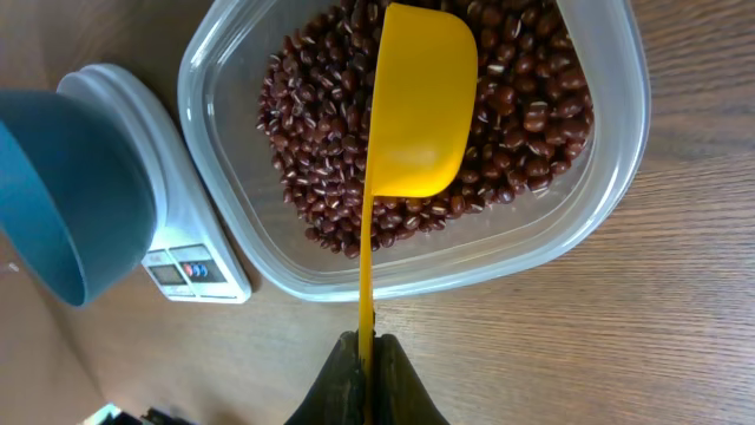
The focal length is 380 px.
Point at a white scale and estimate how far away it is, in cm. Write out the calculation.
Position in the image: (190, 261)
Edges: (95, 65), (211, 301)
Span in the image = √((211 - 95)² + (301 - 65)²) = 263 px
Actual span ≈ 21.7 cm
Distance from the camera = focal length × actual span / span in the image = 380 × 21.7 / 263 = 31.4 cm
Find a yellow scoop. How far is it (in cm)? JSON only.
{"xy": [426, 74], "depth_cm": 12.5}
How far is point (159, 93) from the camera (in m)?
0.303
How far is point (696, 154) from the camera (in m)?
0.133
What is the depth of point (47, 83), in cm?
41.7
